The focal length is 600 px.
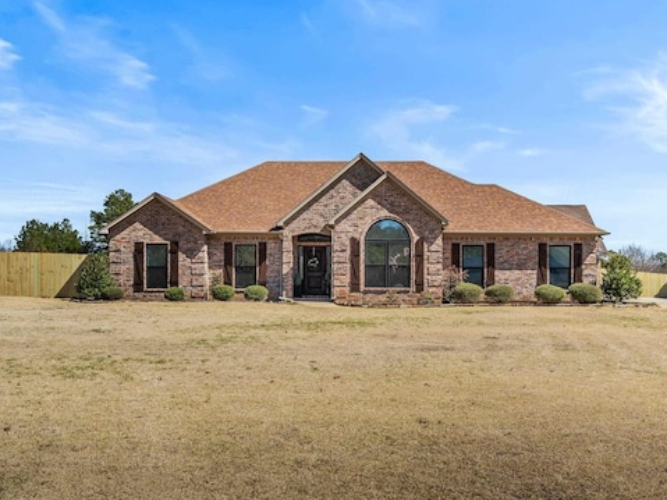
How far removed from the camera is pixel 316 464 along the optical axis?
238 inches

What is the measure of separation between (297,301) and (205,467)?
19809mm

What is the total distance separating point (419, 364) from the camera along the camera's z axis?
454 inches

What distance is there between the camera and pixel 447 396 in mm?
8863

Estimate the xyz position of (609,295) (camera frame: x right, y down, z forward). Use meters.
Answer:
(12.74, 2.12, 27.09)

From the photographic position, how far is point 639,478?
5.68 m

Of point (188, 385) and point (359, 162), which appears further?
point (359, 162)

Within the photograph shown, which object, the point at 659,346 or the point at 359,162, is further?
the point at 359,162

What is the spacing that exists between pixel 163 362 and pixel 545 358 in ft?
25.2

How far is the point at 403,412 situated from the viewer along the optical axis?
7.93m

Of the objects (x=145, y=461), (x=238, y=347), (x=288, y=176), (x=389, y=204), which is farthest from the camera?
(x=288, y=176)

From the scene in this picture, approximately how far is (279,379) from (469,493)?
5222mm

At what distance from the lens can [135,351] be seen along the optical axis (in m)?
13.0

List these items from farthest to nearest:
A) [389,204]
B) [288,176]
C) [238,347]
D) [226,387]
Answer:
[288,176], [389,204], [238,347], [226,387]

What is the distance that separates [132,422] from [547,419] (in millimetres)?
5246

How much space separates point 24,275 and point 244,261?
10.4m

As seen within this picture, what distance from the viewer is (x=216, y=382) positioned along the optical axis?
9.86 m

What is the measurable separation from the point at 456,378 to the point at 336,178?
57.5 ft

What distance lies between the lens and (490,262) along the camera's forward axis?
26749 millimetres

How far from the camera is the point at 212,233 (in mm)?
26836

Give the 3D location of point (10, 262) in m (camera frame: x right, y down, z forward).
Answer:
(-14.95, 0.58, 28.45)

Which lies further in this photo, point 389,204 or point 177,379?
point 389,204

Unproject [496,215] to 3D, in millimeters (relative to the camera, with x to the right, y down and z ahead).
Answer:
(7632, -1631, 27677)
